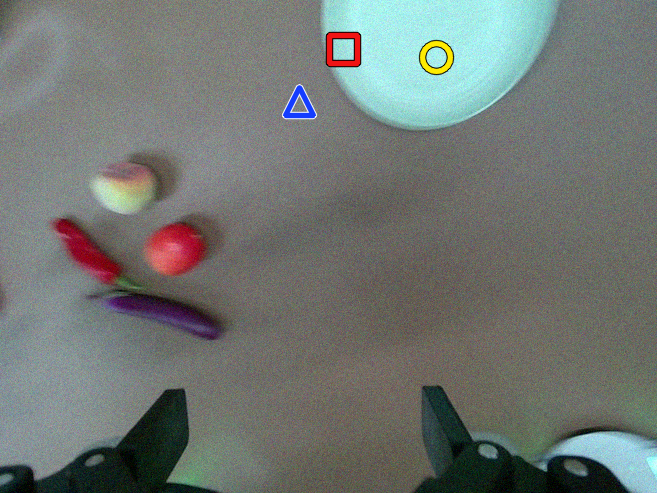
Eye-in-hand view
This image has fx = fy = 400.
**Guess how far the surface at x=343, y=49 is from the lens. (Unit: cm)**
44.2

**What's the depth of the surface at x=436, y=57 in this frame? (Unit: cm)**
43.1

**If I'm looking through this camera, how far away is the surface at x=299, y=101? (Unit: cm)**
49.0

